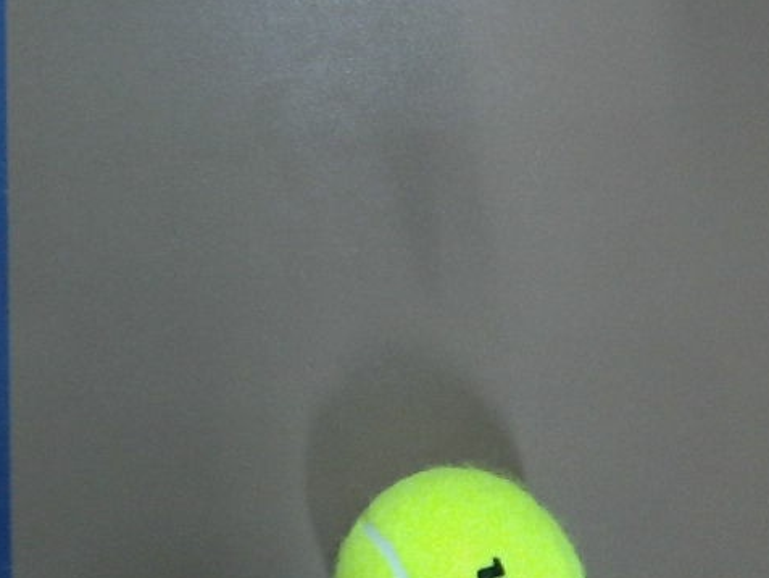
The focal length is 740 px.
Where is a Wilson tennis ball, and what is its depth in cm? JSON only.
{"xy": [455, 527], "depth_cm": 18.9}
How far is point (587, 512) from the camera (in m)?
0.243
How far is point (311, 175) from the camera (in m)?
0.252
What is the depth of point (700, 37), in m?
0.264
